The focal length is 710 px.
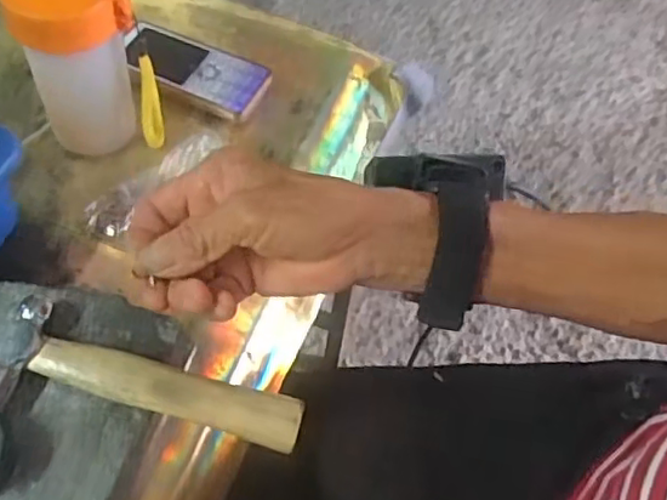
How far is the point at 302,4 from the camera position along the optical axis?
147.6cm

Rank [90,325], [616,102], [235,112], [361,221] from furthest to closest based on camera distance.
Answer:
[616,102] > [235,112] > [90,325] > [361,221]

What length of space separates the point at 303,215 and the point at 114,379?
0.120 meters

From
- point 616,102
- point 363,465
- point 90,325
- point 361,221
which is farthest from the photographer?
point 616,102

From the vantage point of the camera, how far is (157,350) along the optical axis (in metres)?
0.357

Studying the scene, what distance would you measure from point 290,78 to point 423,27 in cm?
101.3

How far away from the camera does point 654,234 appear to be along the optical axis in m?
0.330

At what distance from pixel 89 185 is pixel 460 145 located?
0.895 metres

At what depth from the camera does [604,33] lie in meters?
1.516

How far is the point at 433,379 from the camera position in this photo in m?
0.465

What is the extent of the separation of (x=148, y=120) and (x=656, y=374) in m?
0.352

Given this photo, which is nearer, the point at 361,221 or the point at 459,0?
the point at 361,221

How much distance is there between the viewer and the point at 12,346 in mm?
328

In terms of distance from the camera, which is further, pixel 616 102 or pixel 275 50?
pixel 616 102

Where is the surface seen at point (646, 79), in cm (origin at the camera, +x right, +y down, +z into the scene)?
(60.9, -33.4, 142.8)

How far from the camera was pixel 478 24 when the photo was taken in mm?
1499

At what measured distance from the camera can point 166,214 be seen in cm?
33.1

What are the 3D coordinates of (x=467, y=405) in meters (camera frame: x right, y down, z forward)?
(0.079, 0.092, 0.440)

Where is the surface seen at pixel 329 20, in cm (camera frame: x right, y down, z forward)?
(-0.9, -47.3, 144.0)

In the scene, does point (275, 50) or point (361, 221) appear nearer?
point (361, 221)

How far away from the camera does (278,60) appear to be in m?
0.556

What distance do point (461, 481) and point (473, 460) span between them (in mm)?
13

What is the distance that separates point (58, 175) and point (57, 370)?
201 mm
